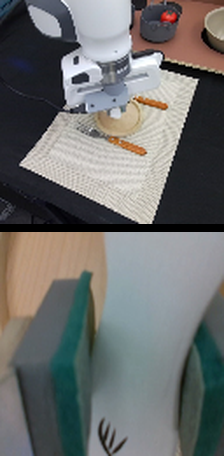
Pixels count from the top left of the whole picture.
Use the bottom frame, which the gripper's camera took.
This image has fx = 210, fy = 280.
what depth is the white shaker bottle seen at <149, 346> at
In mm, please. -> 64 millimetres
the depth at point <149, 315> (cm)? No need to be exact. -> 6 centimetres
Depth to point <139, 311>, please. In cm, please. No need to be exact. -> 6 centimetres
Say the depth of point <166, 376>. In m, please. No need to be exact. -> 0.07 metres
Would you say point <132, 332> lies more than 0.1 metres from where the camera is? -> No
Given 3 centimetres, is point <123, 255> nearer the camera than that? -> No
